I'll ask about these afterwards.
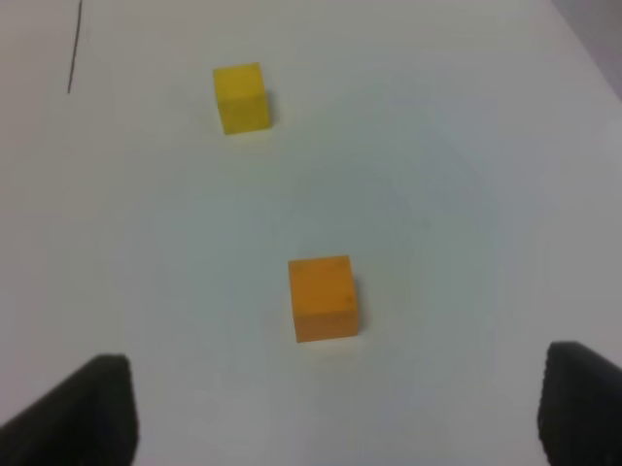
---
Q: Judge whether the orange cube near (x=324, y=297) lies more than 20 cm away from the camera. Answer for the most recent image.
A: yes
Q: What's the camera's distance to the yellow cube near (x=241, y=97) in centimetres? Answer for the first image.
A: approximately 46.8 cm
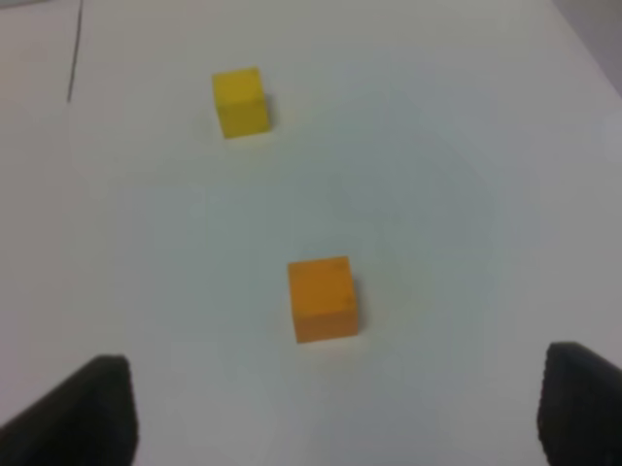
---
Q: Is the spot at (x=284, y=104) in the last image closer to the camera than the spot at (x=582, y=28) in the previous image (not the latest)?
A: yes
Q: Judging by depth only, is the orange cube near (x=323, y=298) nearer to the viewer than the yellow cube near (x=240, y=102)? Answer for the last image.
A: yes
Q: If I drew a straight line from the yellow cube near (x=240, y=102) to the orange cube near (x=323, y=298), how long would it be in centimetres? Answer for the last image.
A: approximately 17.1 cm
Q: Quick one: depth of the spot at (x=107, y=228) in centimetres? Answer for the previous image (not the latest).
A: approximately 43.7 cm
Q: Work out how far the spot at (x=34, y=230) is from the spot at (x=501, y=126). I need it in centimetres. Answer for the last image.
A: approximately 33.6 cm
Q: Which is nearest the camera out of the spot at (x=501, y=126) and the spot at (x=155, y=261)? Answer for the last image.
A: the spot at (x=155, y=261)
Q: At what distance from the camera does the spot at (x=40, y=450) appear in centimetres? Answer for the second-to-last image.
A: approximately 8.4 cm
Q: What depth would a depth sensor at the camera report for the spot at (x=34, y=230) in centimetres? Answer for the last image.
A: approximately 39.8 cm
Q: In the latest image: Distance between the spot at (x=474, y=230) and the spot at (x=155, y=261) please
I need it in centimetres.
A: approximately 20.6 cm
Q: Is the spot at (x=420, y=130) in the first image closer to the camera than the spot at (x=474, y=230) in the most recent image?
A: no
